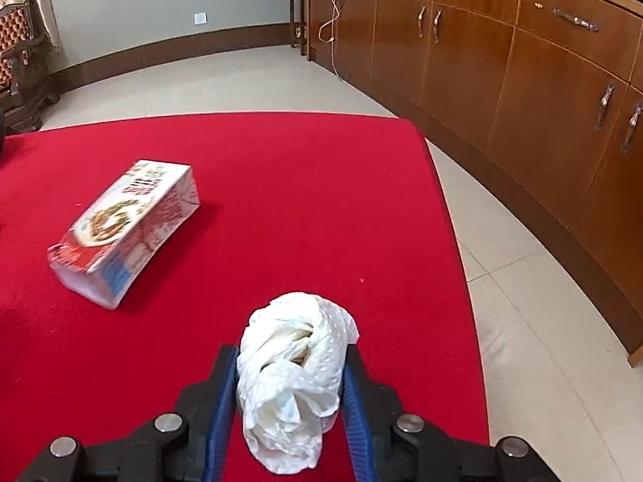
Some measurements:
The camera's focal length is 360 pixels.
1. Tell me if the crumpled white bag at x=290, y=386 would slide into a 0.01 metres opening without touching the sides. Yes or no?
no
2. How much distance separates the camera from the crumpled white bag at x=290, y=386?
0.087 metres
